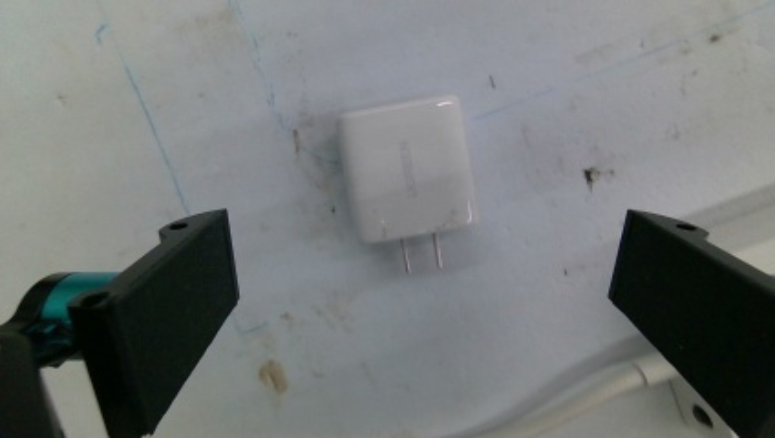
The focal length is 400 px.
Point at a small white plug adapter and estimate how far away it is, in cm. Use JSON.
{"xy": [403, 141], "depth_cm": 14.4}
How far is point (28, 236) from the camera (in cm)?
17.3
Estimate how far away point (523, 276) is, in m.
0.174
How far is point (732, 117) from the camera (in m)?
0.167
